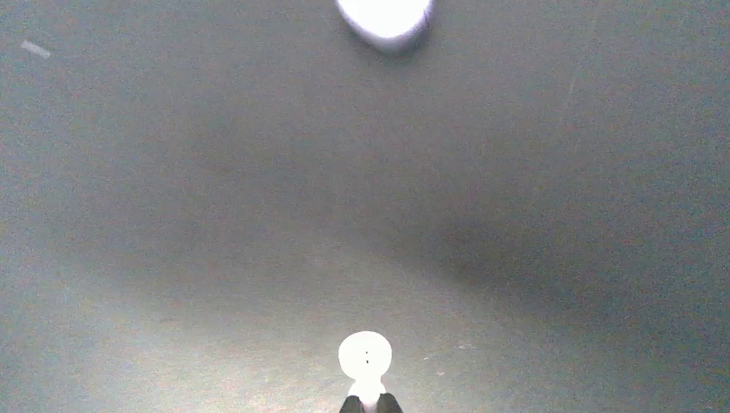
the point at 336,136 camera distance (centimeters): 22.2
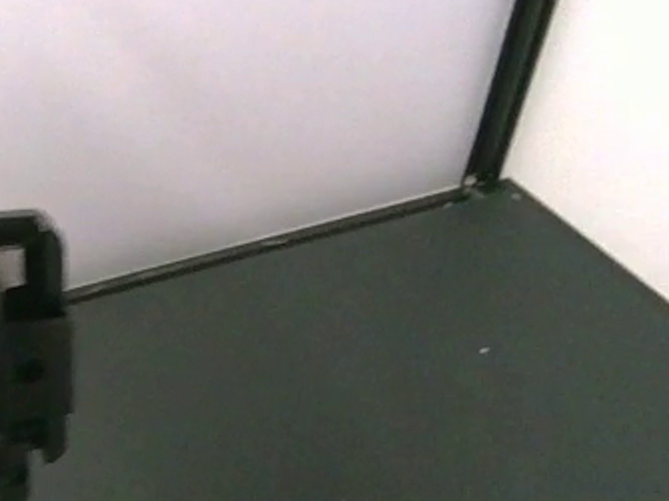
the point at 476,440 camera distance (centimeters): 69.3
